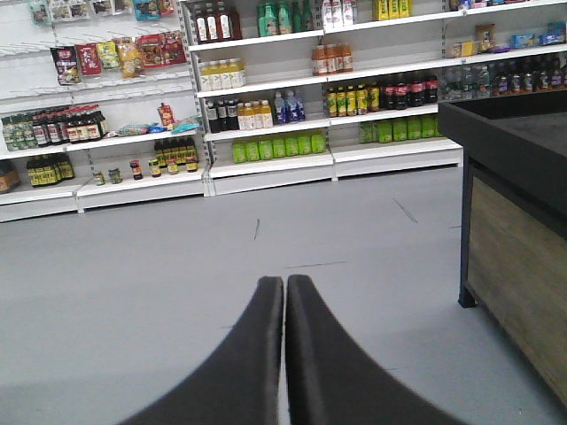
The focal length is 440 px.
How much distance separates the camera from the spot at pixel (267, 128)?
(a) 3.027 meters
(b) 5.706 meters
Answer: a
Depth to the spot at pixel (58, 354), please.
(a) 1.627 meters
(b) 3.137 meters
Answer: a
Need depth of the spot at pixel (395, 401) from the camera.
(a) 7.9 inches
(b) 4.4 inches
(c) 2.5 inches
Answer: c
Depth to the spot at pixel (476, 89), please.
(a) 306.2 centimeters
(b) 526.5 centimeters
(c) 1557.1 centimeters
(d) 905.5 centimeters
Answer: a
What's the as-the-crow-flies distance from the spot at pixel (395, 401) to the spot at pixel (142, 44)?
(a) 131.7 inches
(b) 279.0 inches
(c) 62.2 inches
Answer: a
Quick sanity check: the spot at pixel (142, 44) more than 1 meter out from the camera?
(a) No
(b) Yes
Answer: b
